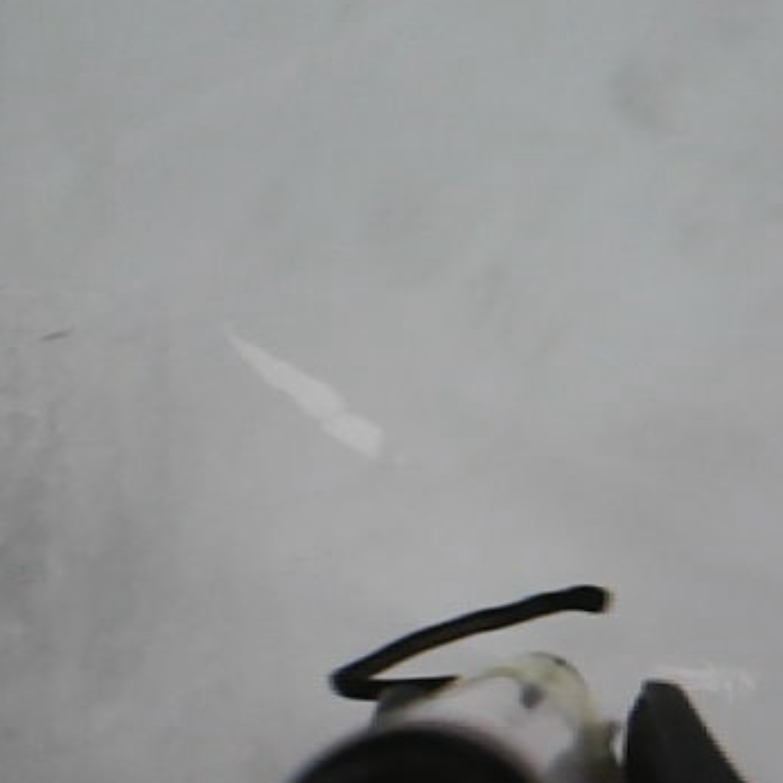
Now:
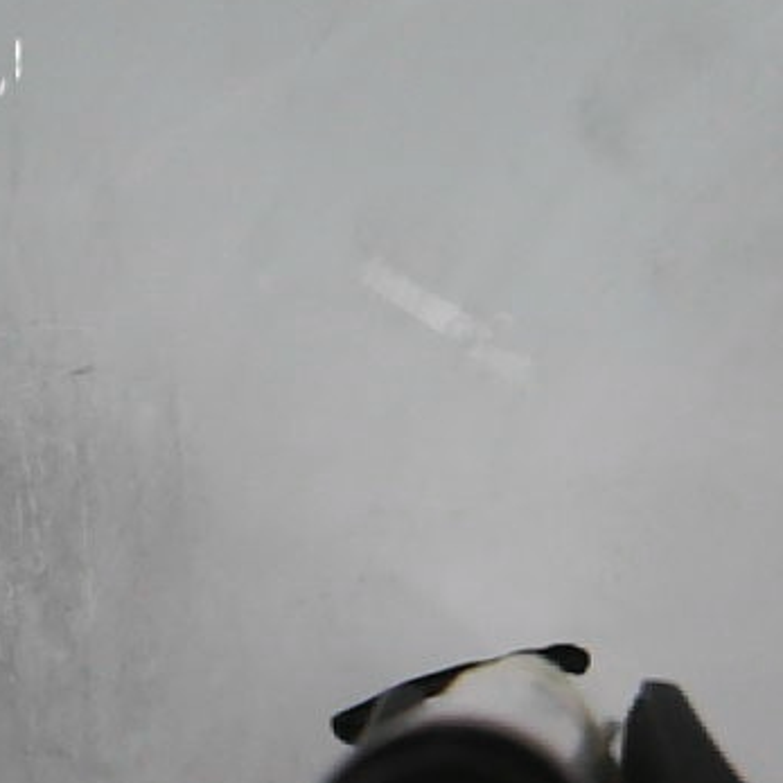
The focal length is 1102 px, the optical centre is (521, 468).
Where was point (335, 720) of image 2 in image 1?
[335, 677]
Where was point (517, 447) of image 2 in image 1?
[536, 400]
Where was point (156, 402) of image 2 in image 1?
[141, 366]
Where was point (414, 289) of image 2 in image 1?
[428, 252]
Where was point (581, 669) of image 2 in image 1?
[597, 608]
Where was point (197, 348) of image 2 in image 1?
[189, 311]
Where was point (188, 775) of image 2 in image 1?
[166, 746]
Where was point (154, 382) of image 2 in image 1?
[139, 346]
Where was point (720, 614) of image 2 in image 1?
[745, 550]
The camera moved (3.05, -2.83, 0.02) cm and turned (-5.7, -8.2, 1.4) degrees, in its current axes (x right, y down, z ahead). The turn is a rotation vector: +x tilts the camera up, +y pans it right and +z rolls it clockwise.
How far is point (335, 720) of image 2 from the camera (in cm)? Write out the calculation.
Match in image 1: (335, 677)
Lens distortion: small
With the camera's turn undone = (335, 677) rotated by (5.7, 8.2, -1.4) degrees = (500, 565)
Disparity in x = 500 - 335 = 165 px
Pixels from centre = 500 - 521 = -21 px
Depth = (focal length * move right - pixels from centre * move ahead) / disparity = (1102 * 3.05 - (-21) * 0.02) / 165 = (3361.1 - (-0.42)) / 165 = 3361.52 / 165 = 20.4 cm
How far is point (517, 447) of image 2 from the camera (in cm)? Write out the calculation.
Match in image 1: (536, 400)
Lens distortion: small
With the camera's turn undone = (536, 400) rotated by (5.7, 8.2, -1.4) degrees = (693, 285)
Disparity in x = 693 - 517 = 176 px
Pixels from centre = 693 - 521 = 172 px
Depth = (focal length * move right - pixels from centre * move ahead) / disparity = (1102 * 3.05 - 172 * 0.02) / 176 = (3361.1 - 3.44) / 176 = 3357.66 / 176 = 19.1 cm
